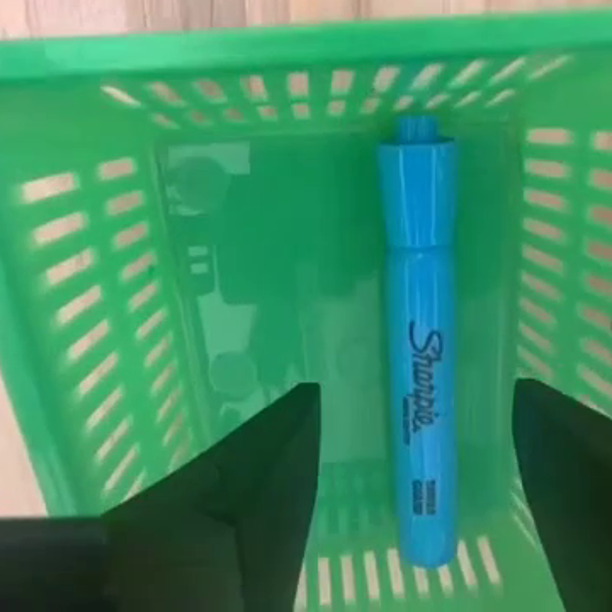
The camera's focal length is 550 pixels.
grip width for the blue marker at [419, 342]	0.6 in.
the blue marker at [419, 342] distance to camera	5.2 in.
